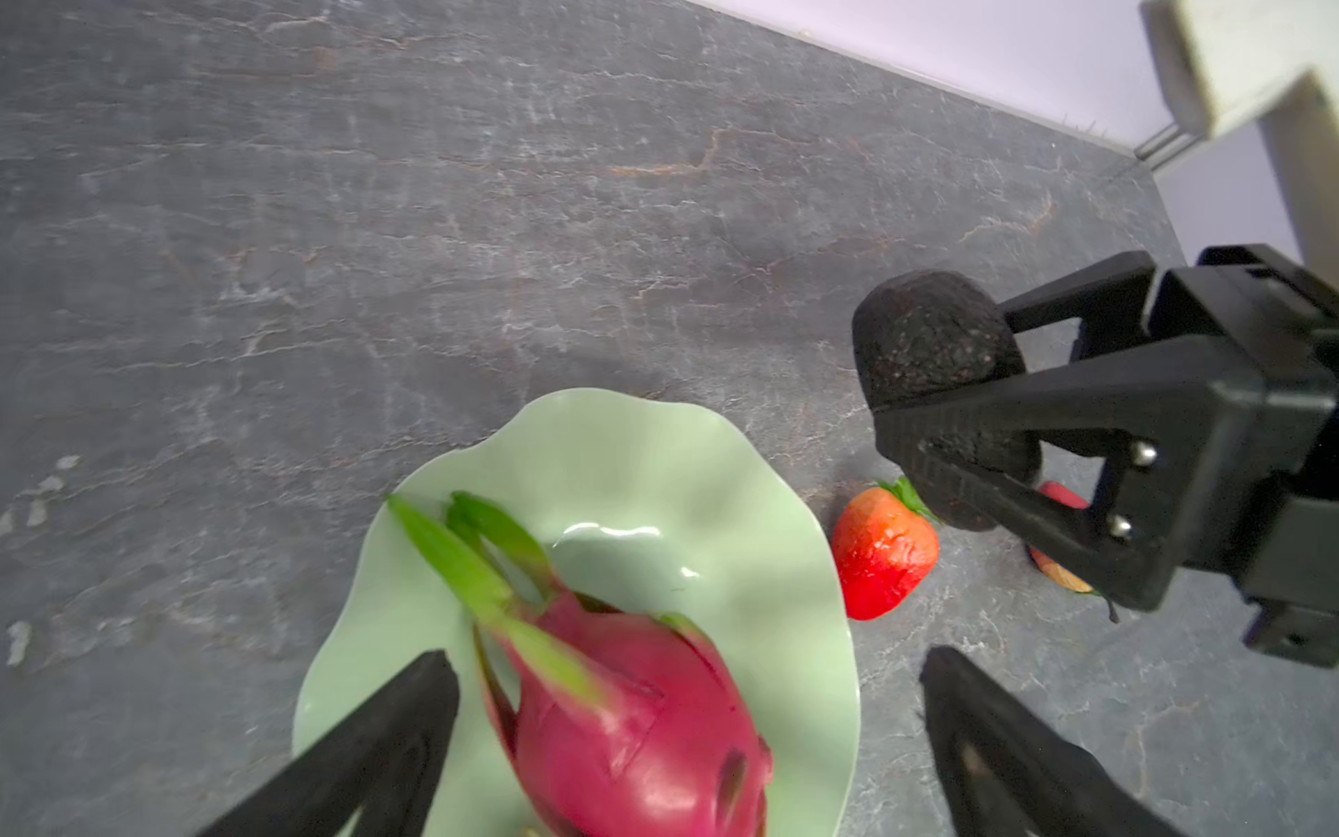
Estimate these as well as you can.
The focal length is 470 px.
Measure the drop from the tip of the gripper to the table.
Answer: 6.8 inches
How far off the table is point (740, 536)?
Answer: 1.5 inches
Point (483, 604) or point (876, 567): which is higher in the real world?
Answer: point (483, 604)
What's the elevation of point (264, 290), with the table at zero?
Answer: 0.0 inches
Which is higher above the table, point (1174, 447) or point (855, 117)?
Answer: point (1174, 447)
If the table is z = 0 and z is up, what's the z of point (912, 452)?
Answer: 6.3 inches
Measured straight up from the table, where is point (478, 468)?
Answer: 2.2 inches
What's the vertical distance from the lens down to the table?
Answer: 10.8 inches
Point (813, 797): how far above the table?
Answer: 2.4 inches
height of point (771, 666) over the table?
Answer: 1.3 inches
